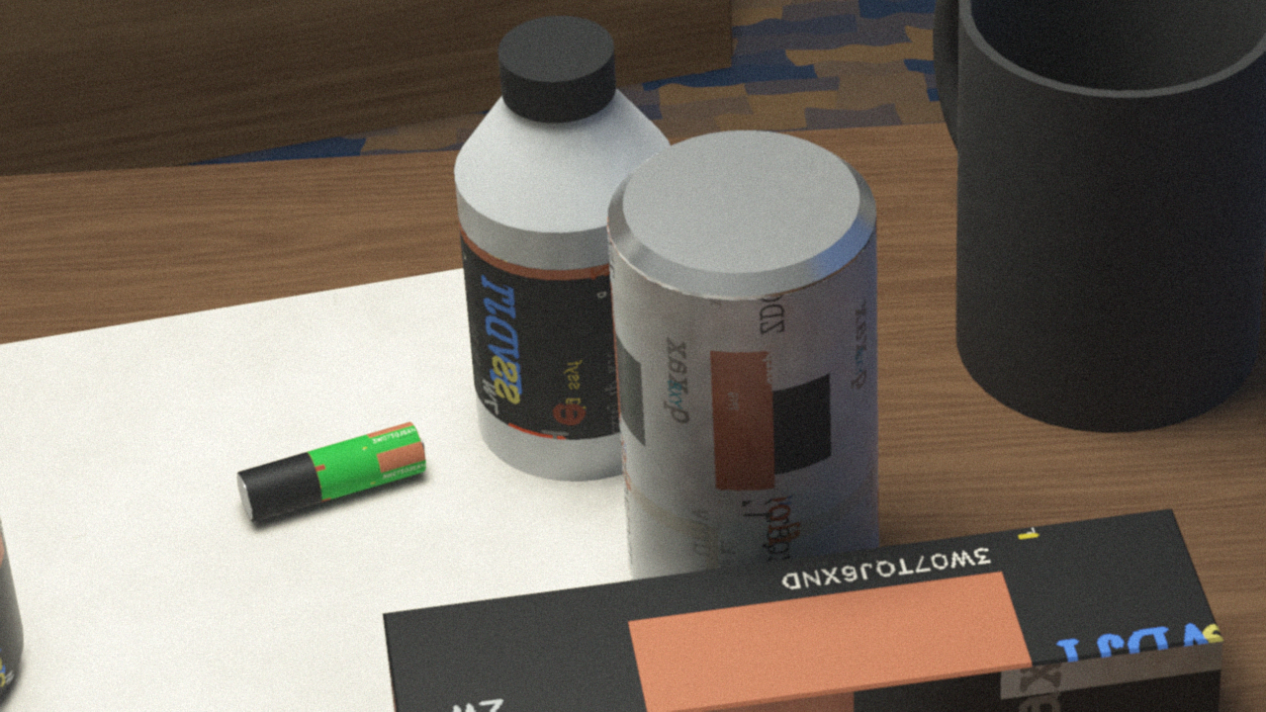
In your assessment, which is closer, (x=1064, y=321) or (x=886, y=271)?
(x=1064, y=321)

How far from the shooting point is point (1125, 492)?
102.7 cm

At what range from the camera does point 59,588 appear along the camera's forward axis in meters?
1.014

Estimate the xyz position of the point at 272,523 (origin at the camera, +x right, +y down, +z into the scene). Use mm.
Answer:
(-98, 45, 1031)

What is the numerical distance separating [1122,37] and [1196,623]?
20.5 centimetres

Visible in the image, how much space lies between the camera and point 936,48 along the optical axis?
3.573 feet

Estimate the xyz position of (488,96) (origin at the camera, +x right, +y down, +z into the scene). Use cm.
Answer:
(-8.6, -15.3, 224.9)

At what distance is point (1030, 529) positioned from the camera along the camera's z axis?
95.5cm

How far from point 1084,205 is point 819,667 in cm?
15.7

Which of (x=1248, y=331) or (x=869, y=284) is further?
(x=1248, y=331)

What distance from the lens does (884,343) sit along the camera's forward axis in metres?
1.081

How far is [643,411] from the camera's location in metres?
0.947

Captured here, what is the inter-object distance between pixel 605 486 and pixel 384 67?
1.208 m

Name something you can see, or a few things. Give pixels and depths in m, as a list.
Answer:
- can (745, 353): 0.919 m

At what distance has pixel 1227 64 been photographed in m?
1.047

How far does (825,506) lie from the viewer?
37.70 inches

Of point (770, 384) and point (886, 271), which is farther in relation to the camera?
point (886, 271)

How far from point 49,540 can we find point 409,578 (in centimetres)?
10.1
